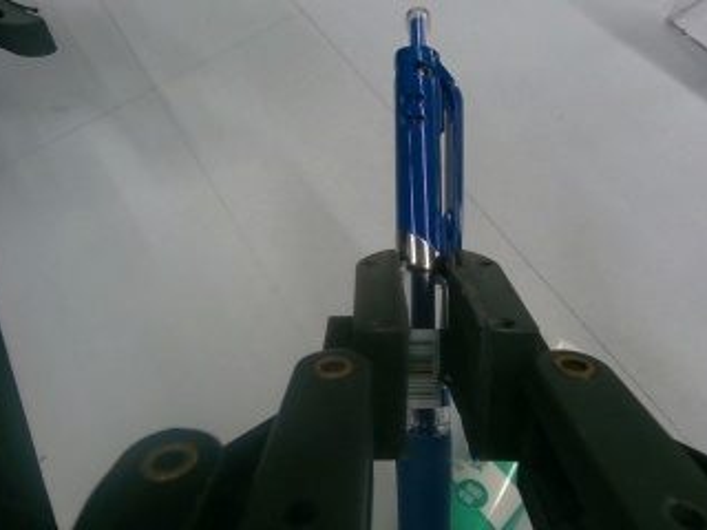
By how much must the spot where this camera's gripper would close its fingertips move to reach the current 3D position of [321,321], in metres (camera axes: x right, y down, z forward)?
(-0.028, 0.016, 0.082)

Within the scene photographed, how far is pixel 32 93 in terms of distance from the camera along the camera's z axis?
10.61 inches

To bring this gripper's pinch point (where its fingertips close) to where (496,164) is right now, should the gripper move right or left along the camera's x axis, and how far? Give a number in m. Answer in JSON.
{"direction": "right", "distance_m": 0.048}

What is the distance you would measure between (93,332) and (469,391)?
18.1 centimetres

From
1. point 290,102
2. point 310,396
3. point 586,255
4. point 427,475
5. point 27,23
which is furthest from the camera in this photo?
point 290,102

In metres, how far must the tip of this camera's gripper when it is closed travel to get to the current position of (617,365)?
0.105

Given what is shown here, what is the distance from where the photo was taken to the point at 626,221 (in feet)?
0.628

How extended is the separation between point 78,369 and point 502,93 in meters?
0.223

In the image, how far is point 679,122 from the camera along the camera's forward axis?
0.677ft

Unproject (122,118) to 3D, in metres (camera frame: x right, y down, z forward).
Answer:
(-0.119, -0.076, 0.254)

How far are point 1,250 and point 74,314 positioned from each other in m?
0.055

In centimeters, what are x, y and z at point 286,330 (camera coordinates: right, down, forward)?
(-2.7, 2.6, 19.5)

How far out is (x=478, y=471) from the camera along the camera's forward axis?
14.0 centimetres

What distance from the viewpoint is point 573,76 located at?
0.739 ft

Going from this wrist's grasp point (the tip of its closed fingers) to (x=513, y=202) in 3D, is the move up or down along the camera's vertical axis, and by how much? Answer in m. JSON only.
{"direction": "up", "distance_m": 0.033}

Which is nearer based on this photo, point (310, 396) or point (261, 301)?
point (310, 396)

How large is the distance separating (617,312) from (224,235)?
16.6cm

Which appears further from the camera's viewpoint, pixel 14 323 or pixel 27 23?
pixel 14 323

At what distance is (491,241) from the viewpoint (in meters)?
0.197

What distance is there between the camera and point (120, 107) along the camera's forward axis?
0.258 metres

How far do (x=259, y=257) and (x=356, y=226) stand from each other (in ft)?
0.144

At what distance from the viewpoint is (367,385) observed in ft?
0.216

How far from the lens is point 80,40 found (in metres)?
0.283

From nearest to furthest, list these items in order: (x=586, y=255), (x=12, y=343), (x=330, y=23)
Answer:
(x=586, y=255) < (x=12, y=343) < (x=330, y=23)

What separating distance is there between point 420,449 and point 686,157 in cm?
19.1

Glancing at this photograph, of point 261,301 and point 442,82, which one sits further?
point 261,301

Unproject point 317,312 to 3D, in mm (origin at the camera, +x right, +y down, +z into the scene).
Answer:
(-14, 19, 196)
